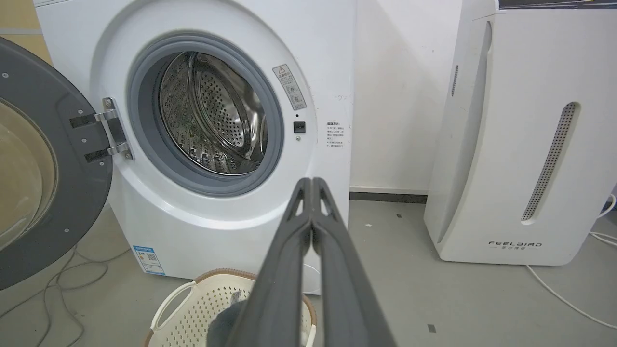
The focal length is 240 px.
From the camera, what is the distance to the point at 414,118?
85.4 cm

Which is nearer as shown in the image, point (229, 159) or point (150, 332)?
point (150, 332)

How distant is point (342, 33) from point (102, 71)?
47.5 centimetres

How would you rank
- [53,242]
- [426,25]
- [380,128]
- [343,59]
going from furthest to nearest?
[380,128]
[426,25]
[53,242]
[343,59]

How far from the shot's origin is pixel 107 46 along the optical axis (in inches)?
16.97

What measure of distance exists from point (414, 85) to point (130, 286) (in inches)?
44.00

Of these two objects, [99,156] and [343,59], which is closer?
[343,59]

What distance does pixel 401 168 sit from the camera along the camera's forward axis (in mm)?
950

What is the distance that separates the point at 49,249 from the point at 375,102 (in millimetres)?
953

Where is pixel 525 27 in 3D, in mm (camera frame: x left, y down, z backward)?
(-402, -267, -420)

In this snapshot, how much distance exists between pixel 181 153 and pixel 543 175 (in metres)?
0.877

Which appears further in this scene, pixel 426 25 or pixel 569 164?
pixel 426 25

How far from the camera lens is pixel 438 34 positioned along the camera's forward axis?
72.8 cm

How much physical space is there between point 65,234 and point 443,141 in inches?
37.57

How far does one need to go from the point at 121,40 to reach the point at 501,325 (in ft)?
3.373

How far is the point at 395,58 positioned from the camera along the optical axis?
2.553 feet

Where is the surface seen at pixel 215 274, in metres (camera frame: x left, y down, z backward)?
(0.217, 0.241, -0.549)

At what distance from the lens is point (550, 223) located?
59.2 centimetres

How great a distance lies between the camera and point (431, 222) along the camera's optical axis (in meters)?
0.806

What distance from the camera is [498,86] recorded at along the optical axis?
473mm

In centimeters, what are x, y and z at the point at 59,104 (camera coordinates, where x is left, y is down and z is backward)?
(45.4, -12.2, -41.0)

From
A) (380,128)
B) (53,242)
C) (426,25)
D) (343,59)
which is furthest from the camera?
(380,128)

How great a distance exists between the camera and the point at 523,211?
586mm
